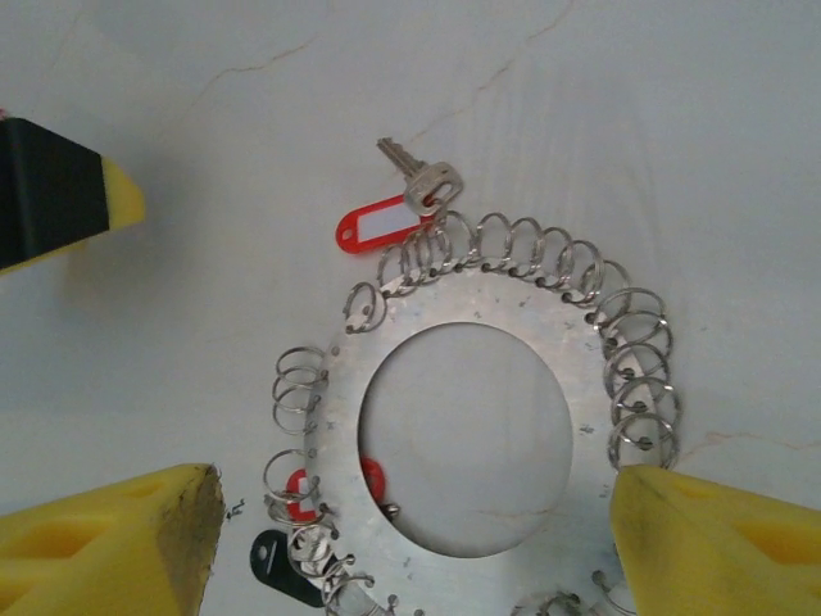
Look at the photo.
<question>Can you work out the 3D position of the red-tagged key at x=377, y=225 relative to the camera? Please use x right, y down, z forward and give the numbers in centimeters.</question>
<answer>(-1.4, -3.8, 22.9)</answer>
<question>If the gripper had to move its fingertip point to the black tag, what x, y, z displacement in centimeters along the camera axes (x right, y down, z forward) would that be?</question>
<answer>(-6.1, 8.0, 12.5)</answer>
